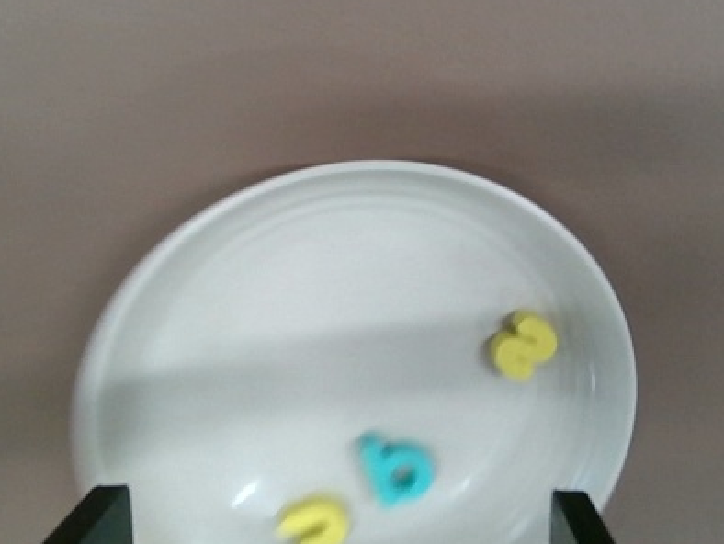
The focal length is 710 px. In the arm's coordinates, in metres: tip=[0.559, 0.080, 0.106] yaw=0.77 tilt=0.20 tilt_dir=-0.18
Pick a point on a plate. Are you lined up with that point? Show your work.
Plate: pixel (322, 313)
Where the gripper would land: (328, 333)
Error right in the picture ≈ -0.002 m
Error up in the picture ≈ 0.008 m
Picture right, in the arm's axes = (cos(yaw), sin(yaw)) = (cos(0.77), sin(0.77)) = (0.718, 0.696)
Picture up, in the arm's axes = (-sin(yaw), cos(yaw)) = (-0.696, 0.718)
Move = error right * picture right + error up * picture up = -0.002 * (0.718, 0.696) + 0.008 * (-0.696, 0.718) = (-0.007, 0.004) m
Goal = tip + move = (0.559, 0.080) + (-0.007, 0.004) = (0.552, 0.084) m
Distance to move = sqrt((-0.007)^2 + 0.004^2) = 0.008 m
Lined up (within 0.02 m)? 0.008 < 0.02, so yes
